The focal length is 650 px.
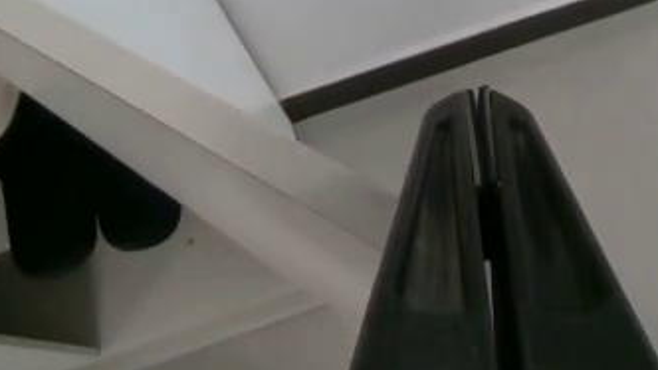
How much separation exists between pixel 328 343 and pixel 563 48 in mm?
620

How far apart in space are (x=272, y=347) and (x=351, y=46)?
50.0cm

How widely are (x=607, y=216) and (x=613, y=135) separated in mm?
135

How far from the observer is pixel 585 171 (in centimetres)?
98.8

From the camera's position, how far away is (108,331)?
93.9cm

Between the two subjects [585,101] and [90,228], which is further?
[585,101]

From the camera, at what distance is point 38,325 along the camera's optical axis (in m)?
0.921

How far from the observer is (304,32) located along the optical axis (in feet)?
3.325

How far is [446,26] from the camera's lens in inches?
41.83

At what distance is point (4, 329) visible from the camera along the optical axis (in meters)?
0.896

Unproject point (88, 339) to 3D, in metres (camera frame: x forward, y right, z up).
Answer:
(0.933, -0.313, -0.204)

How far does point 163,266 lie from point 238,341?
202 mm

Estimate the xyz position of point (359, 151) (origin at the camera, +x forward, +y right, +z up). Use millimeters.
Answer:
(1182, 59, 62)

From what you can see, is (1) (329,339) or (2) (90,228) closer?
(2) (90,228)

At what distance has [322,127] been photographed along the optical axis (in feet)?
4.012

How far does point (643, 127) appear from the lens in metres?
0.980

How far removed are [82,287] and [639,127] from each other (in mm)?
861

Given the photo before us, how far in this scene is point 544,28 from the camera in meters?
1.064

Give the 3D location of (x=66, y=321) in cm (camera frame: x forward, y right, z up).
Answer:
(93.3, -34.1, -17.9)

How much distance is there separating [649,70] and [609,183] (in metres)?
0.208
